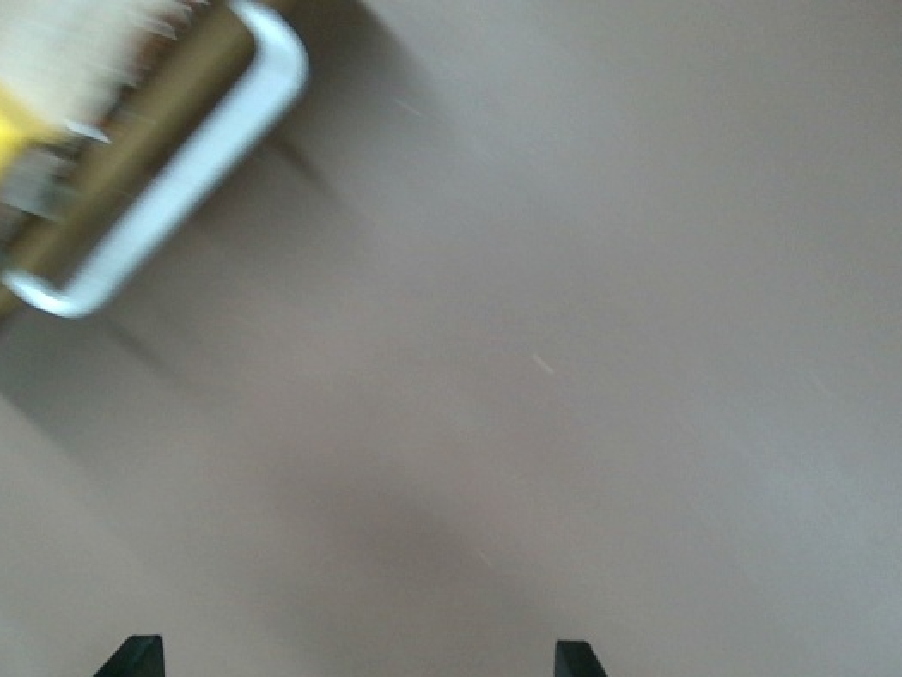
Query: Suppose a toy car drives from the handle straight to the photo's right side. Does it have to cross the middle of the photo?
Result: Yes.
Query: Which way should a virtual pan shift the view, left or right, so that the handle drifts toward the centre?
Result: Left.
